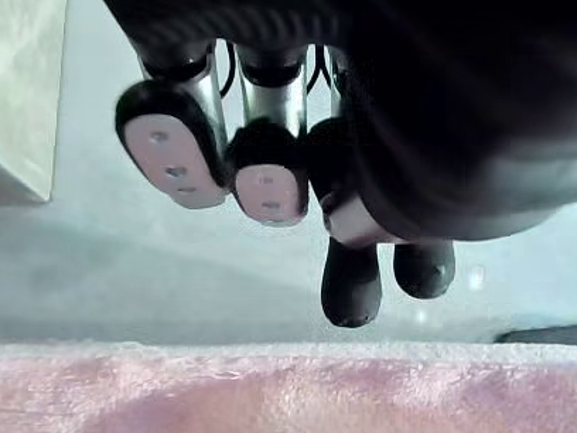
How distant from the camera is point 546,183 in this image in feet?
0.198

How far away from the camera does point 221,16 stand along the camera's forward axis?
0.075 m

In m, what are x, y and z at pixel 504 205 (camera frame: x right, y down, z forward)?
(0.035, -0.002, 0.066)

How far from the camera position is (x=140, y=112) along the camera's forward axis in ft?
0.314

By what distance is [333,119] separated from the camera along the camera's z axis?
9.6cm

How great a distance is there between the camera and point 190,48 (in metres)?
0.089

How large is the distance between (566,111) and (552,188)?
0.59 inches

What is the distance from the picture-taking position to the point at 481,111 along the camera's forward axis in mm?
55

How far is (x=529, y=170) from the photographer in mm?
58

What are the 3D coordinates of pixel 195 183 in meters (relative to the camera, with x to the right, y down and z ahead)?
(-0.023, -0.008, 0.114)

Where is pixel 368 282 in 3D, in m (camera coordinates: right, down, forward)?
(0.023, 0.019, 0.123)

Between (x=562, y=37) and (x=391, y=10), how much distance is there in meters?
0.021

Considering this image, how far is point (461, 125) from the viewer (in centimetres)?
5.8

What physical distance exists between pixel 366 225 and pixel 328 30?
0.043m

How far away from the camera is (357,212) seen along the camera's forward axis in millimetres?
93
